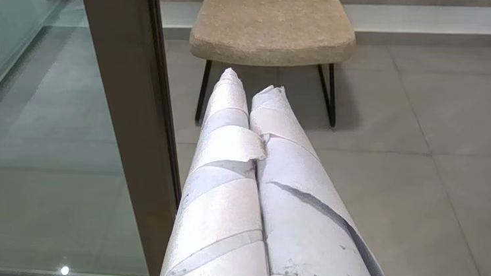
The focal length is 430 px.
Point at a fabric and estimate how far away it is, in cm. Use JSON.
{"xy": [261, 29], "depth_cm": 175.7}
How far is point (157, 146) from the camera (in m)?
0.797
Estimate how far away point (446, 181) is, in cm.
164.5
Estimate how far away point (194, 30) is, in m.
1.778
